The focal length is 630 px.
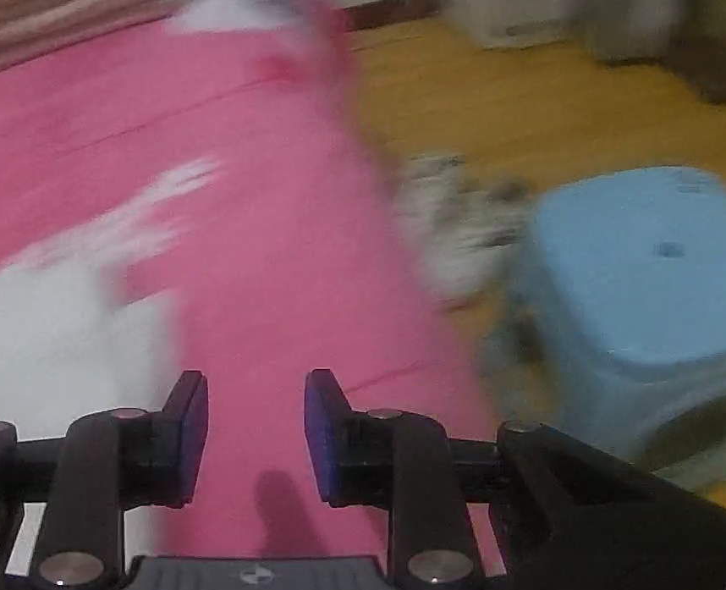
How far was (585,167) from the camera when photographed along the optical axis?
3.432 feet

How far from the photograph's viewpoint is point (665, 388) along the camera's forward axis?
1.621ft

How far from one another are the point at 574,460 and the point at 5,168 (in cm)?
37.5

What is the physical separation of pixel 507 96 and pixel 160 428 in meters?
1.24

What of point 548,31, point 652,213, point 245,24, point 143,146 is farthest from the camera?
point 548,31

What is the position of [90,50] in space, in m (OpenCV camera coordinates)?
(-0.218, -0.199, 0.452)

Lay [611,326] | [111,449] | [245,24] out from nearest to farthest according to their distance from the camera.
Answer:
[111,449]
[245,24]
[611,326]

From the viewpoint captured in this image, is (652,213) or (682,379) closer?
(682,379)

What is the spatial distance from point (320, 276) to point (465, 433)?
0.09m

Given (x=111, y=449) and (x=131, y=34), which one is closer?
(x=111, y=449)

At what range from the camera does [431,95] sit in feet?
4.09

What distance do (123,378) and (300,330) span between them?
0.227 feet

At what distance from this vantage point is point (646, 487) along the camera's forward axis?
0.08 metres

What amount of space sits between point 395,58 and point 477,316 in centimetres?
75.5

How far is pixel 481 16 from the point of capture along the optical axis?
4.287 feet

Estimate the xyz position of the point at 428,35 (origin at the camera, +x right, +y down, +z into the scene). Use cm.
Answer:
(17.3, -61.9, 143.3)

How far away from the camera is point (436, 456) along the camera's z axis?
8.8 centimetres

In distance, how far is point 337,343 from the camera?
237mm

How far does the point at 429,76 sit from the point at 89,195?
1115mm

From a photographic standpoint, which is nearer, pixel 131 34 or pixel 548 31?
pixel 131 34

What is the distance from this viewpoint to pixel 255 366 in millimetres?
228

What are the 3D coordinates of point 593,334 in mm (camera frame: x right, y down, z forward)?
(193, 35, 502)

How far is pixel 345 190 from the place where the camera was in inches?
12.10
